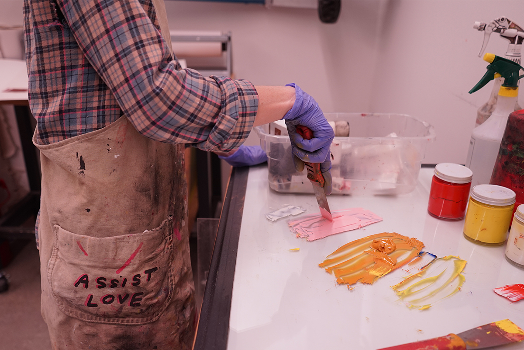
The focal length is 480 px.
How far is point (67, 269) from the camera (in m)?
0.749
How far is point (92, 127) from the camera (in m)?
0.703
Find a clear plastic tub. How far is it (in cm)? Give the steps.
Position in the image: (358, 155)
Opposite edges: (269, 166), (434, 139)
Apparent size = sqrt((434 - 269)^2 + (166 - 139)^2) = 167 px
Physical size: about 34.1 cm
Depth = focal length * physical size / apparent size = 480 * 34.1 / 167 = 98.0 cm
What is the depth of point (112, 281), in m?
0.751
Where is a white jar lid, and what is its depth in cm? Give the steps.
Position in the image: (493, 194)
Opposite edges: (471, 191), (514, 197)
Apparent size = sqrt((514 - 471)^2 + (197 - 191)^2) = 43 px
Physical size: about 7.0 cm
Depth = focal length * physical size / apparent size = 480 * 7.0 / 43 = 78.1 cm
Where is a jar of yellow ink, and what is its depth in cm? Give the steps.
Position in the image: (489, 215)
Opposite edges: (481, 243), (497, 184)
Apparent size = sqrt((497 - 481)^2 + (243 - 184)^2) = 61 px
Physical size: about 10.0 cm
Depth = focal length * physical size / apparent size = 480 * 10.0 / 61 = 78.7 cm
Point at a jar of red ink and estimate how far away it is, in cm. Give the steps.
Position in the image: (449, 191)
Opposite edges: (444, 218), (455, 163)
Apparent size = sqrt((455 - 444)^2 + (218 - 163)^2) = 56 px
Physical size: about 10.1 cm
Depth = focal length * physical size / apparent size = 480 * 10.1 / 56 = 86.6 cm
